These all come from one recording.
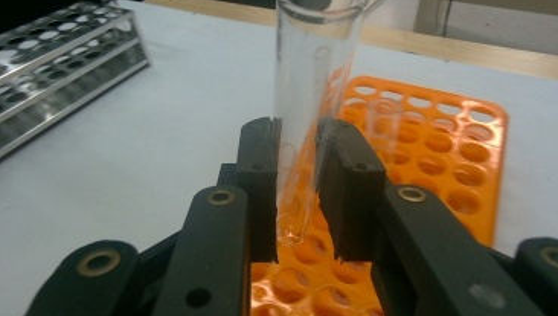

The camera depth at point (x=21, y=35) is 353 mm.
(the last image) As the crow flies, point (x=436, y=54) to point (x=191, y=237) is 469 mm.
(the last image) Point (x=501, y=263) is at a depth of 66 mm.
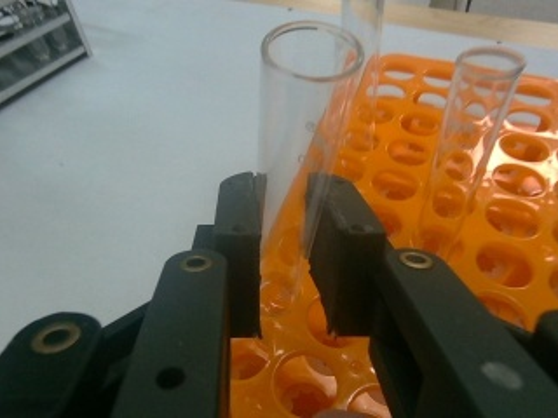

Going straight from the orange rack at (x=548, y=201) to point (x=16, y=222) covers 273 mm.
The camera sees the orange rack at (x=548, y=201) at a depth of 153 mm.
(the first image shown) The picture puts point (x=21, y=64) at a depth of 308 mm.
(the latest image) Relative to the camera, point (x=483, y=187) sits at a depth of 160 mm.
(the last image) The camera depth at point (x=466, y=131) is 106 mm.
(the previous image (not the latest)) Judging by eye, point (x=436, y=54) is 442 mm from the camera.
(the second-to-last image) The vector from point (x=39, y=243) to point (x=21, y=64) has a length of 176 mm.
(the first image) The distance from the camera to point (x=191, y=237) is 62 mm.
